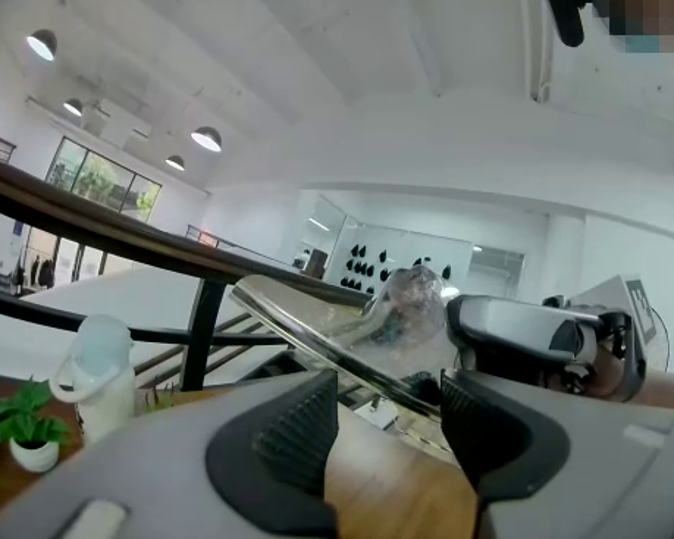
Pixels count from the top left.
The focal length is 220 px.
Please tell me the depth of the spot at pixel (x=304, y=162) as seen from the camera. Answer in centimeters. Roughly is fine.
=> Its depth is about 321 cm.
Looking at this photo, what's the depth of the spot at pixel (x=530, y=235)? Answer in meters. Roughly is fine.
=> About 2.69 m from the camera.
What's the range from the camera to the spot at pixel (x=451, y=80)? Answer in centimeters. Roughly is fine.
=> It's roughly 187 cm from the lens.
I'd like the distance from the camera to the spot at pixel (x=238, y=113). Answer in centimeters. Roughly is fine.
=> Its depth is about 373 cm.
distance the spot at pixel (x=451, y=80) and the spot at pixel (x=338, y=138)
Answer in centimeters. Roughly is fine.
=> About 166 cm apart.
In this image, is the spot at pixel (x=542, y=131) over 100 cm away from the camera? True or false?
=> True
